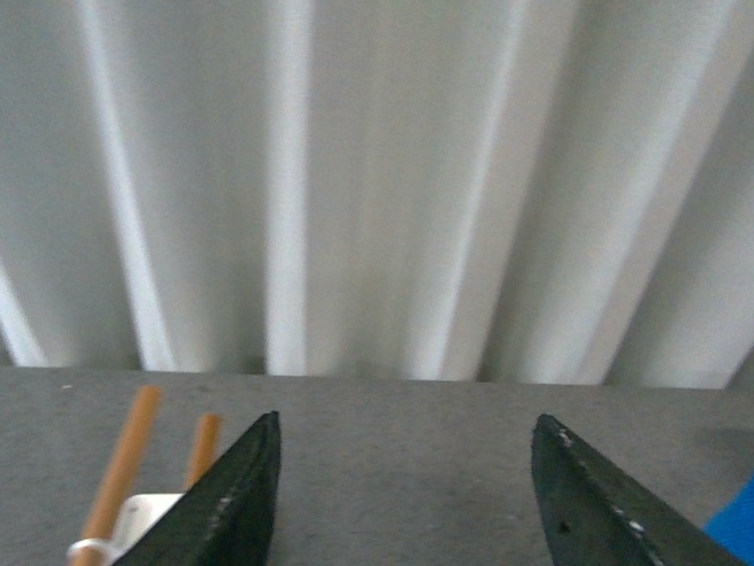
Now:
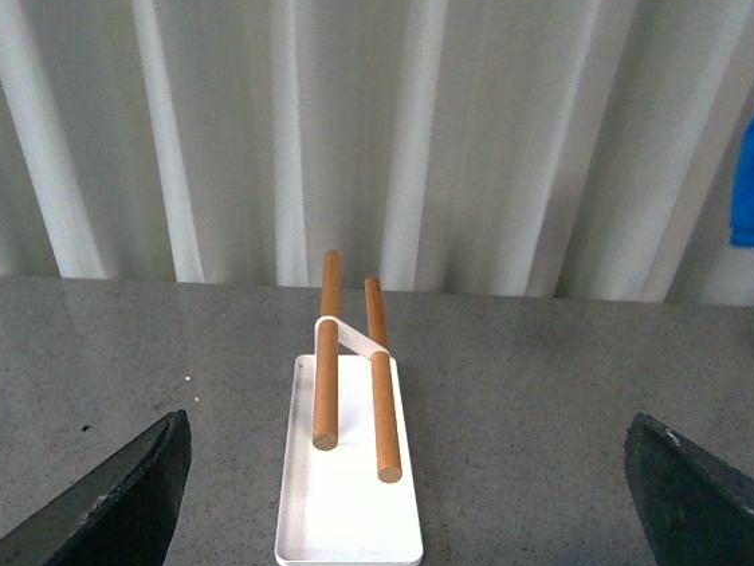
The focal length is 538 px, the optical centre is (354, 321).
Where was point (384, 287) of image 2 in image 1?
[272, 372]
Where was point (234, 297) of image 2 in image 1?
[79, 389]
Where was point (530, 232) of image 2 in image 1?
[442, 314]
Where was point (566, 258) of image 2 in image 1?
[490, 336]
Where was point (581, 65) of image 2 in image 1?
[495, 125]
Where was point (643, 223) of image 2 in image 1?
[577, 305]
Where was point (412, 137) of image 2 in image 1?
[286, 207]
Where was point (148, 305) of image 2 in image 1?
out of view
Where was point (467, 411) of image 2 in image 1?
out of view
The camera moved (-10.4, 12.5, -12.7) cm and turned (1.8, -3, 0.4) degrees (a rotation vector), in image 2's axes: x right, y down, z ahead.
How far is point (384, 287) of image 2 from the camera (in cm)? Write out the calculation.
Match in image 1: (272, 372)
Lens distortion: small
With the camera's turn undone = (272, 372) rotated by (-1.8, 3, -0.4) degrees = (301, 389)
Shift in y = 389 - 287 = 102 px
Pixels from centre = 389 - 321 = 68 px
Depth = (focal length × move down - pixels from centre × move ahead) / shift = (538 × 12.5 - 68 × (-12.7)) / 102 = (6725 - (-863.6)) / 102 = 7588.6 / 102 = 74.4 cm
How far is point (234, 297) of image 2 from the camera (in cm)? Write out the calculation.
Match in image 1: (79, 389)
Lens distortion: small
With the camera's turn undone = (79, 389) rotated by (-1.8, 3, -0.4) degrees = (113, 406)
Shift in x = 113 - 234 = -121 px
Pixels from centre = 113 - 354 = -241 px
Depth = (focal length × move right - pixels from centre × move ahead) / shift = (538 × (-10.4) - (-241) × (-12.7)) / (-121) = (-5595.2 - 3060.7) / (-121) = -8655.9 / (-121) = 71.5 cm
